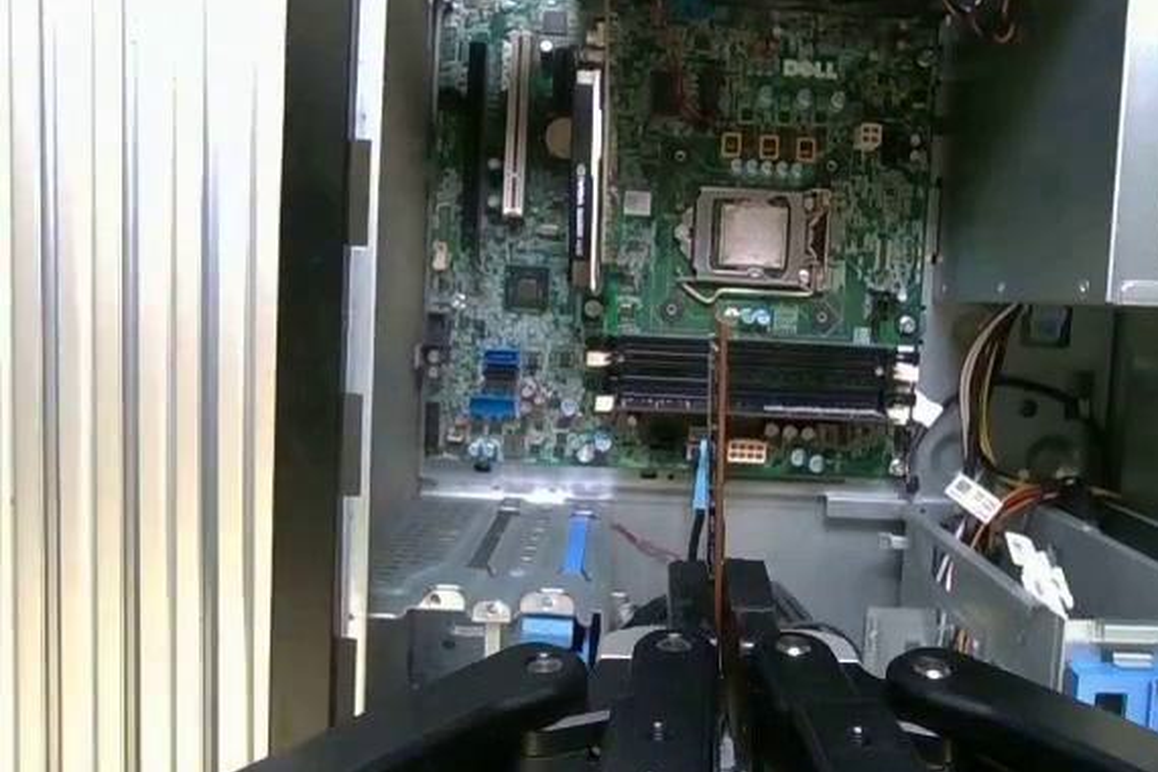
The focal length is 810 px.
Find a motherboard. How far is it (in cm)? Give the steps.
Position in the image: (742, 185)
Edges: (430, 214), (925, 240)
Apparent size = √((925 - 430)² + (240 - 214)²) = 496 px
True size ≈ 24.5 cm
Distance from the camera = focal length · true size / apparent size = 810 · 24.5 / 496 = 40.0 cm
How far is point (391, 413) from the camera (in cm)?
34.7
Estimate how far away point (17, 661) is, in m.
0.412
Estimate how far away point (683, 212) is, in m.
0.395
